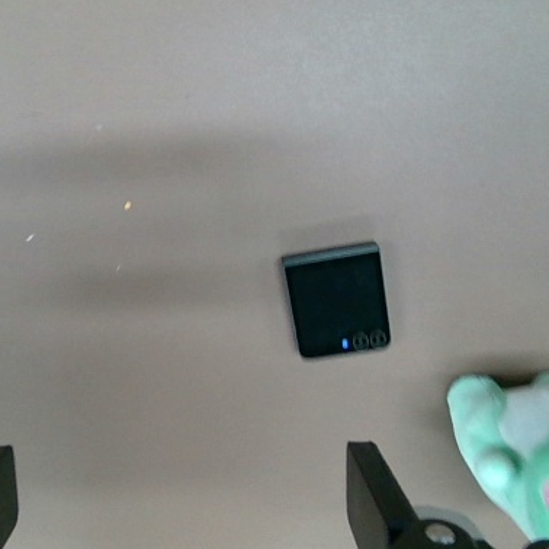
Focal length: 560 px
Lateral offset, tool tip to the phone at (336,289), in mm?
Right by 102 millimetres.
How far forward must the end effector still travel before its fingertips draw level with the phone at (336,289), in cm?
25.9 centimetres.
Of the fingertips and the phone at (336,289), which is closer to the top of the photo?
The phone at (336,289).
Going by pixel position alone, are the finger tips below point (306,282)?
Yes.
